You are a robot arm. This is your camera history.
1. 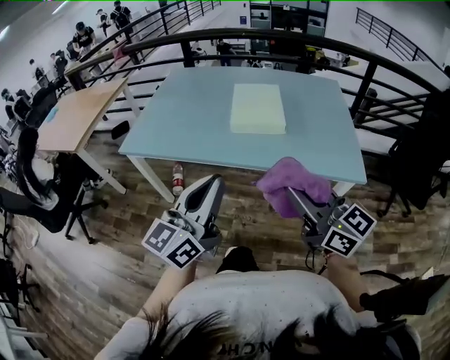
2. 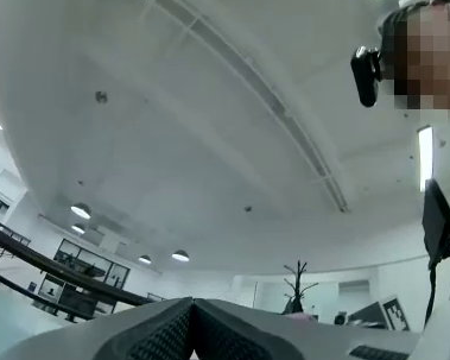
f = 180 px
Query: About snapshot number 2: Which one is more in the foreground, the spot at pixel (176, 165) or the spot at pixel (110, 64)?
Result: The spot at pixel (110, 64), by the look of it.
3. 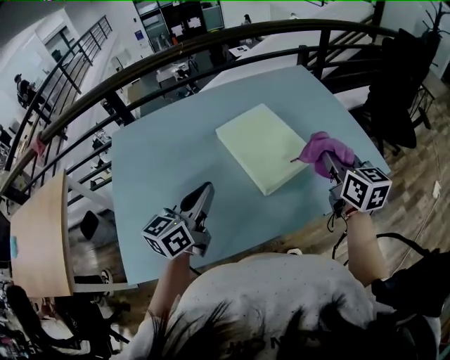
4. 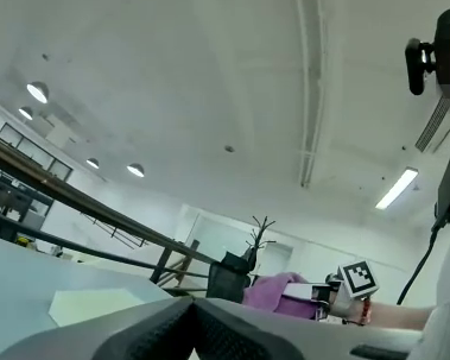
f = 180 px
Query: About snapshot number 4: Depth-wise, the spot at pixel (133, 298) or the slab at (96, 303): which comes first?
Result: Going with the slab at (96, 303).
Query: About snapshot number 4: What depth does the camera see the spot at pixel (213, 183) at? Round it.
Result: 5.4 m.
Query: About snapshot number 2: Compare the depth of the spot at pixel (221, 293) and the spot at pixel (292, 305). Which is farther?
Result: I think the spot at pixel (221, 293).
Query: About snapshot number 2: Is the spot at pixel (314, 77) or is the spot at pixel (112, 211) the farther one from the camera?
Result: That's the spot at pixel (112, 211).
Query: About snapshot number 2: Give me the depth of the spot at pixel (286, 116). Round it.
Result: Somewhere near 2.5 m.
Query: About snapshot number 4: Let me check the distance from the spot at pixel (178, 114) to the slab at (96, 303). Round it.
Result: The distance is about 4.2 m.
